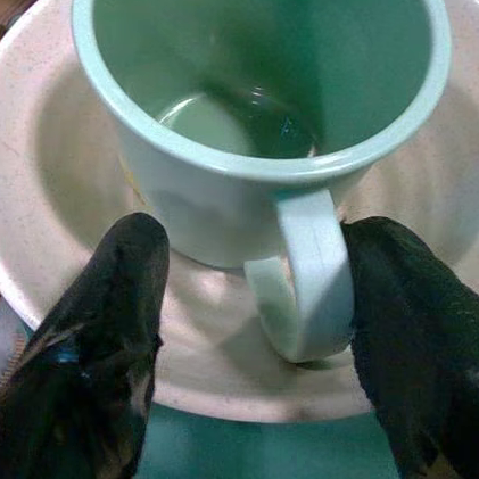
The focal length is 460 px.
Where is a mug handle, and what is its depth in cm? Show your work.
Location: (307, 274)
Endpoints: (278, 202), (325, 358)
Apparent size = √((325 - 278)² + (358 - 202)²) = 163 px
Actual size ≈ 3.3 cm
Depth = focal length × actual size / apparent size = 460 × 3.3 / 163 = 9.3 cm
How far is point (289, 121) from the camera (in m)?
0.170
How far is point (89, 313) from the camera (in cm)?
6.5
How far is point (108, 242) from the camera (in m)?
0.085
